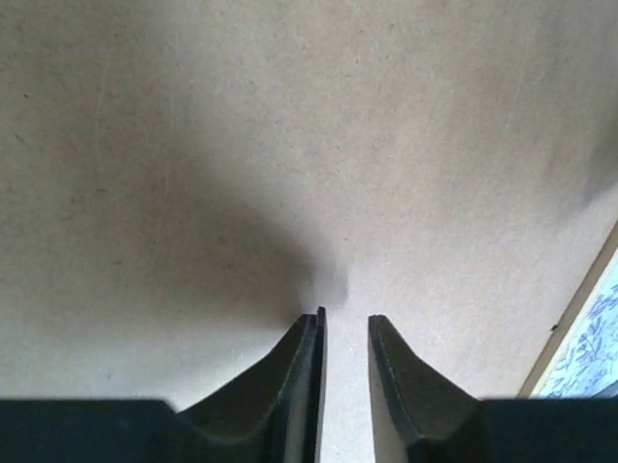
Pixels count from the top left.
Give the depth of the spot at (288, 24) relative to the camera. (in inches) 4.2 in
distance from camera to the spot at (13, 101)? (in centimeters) 8.8 cm
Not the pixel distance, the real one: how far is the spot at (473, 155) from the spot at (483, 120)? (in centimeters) 1.1 cm
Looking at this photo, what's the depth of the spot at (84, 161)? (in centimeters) 9.8 cm
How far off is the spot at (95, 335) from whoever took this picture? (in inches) 4.6 in
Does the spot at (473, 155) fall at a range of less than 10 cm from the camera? No
